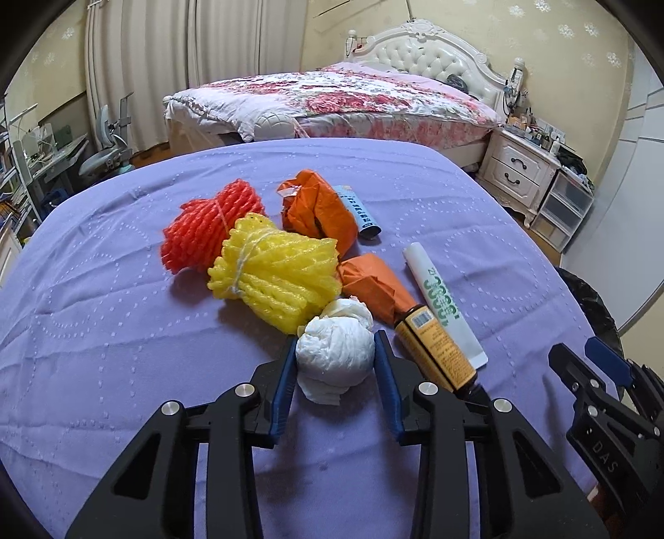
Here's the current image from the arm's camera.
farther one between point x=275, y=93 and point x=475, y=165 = point x=475, y=165
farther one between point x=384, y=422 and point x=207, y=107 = point x=207, y=107
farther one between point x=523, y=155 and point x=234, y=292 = point x=523, y=155
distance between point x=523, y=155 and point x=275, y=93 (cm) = 155
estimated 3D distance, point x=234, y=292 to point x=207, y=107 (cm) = 88
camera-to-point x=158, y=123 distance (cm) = 175
